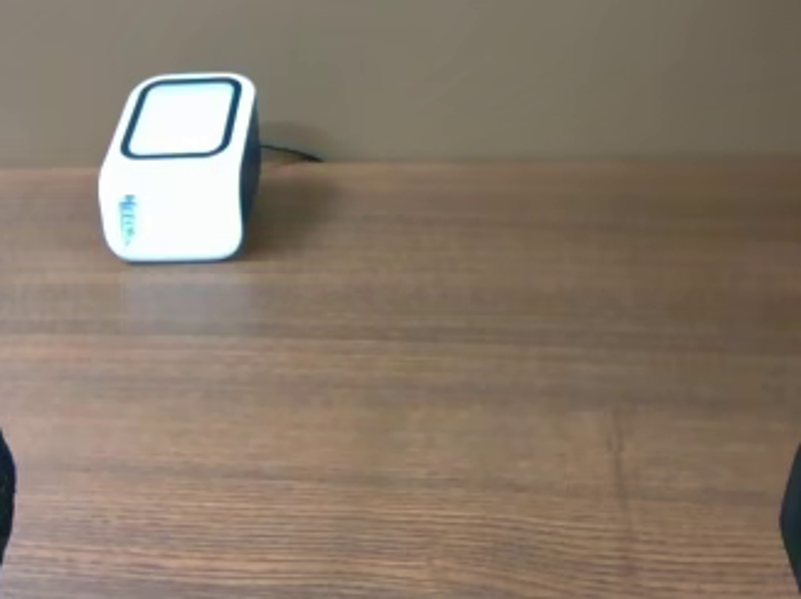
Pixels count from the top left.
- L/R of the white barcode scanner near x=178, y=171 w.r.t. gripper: Left
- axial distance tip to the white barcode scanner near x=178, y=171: 37.8 centimetres
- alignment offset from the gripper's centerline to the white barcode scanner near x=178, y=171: Left 13.9 centimetres / down 12.7 centimetres
